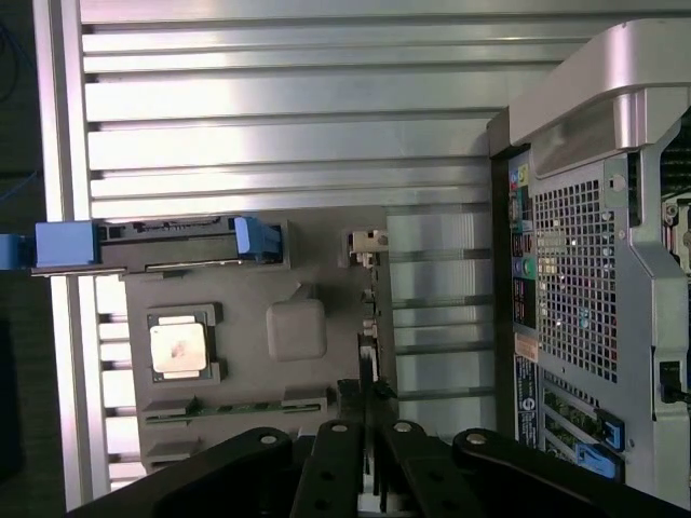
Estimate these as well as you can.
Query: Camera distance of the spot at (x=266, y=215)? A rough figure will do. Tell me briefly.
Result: About 35 centimetres from the camera.
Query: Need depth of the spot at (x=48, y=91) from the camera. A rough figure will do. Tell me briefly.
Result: 35 centimetres.
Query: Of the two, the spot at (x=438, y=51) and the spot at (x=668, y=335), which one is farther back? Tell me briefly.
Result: That's the spot at (x=438, y=51).
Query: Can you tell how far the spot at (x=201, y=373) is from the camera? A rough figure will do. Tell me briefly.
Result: Its depth is about 34 centimetres.
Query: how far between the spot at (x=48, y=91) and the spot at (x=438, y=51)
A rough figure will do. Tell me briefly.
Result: I'd say 33 centimetres.
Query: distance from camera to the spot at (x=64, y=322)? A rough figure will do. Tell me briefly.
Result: About 35 centimetres.
